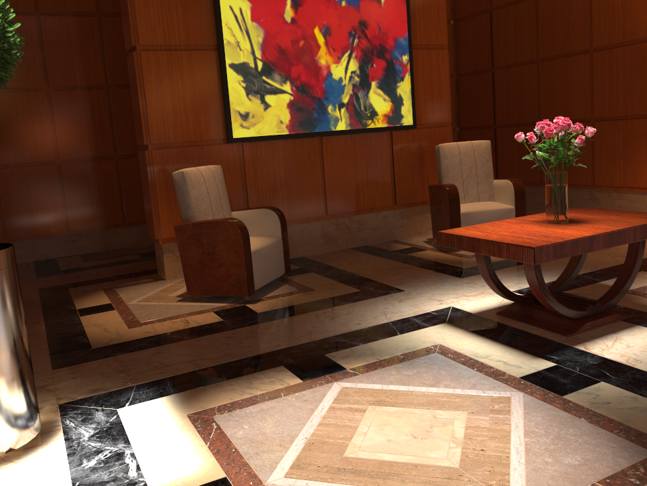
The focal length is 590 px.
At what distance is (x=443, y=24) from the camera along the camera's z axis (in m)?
6.08

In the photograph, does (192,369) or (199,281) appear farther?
(199,281)

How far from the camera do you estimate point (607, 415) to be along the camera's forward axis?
89.4 inches

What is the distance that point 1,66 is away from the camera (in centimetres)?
225

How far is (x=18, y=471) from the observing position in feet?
7.22

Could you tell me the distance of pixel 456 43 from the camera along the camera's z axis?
883 cm

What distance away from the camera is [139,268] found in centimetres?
576

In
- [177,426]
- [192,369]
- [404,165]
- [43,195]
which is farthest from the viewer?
[43,195]

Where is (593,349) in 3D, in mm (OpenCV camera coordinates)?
(1312, 516, 2905)

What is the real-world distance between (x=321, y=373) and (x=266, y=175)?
286cm

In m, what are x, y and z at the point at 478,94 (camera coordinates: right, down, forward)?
(2.26, -2.16, 8.59)

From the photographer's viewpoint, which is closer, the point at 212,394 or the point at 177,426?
the point at 177,426

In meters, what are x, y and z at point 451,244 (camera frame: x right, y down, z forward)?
(0.71, 0.01, 3.30)

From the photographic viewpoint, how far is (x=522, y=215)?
17.9ft

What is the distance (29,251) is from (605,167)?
6650 mm

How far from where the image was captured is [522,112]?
7901mm

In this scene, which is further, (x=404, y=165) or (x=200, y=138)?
(x=404, y=165)

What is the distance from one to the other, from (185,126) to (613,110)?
4.82 meters

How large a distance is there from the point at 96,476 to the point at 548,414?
5.52 feet

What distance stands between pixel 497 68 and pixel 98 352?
267 inches

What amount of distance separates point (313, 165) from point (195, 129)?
1171 mm

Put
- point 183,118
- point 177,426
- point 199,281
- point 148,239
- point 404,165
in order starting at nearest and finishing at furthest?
point 177,426
point 199,281
point 183,118
point 404,165
point 148,239

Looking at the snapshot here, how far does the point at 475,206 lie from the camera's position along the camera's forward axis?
215 inches
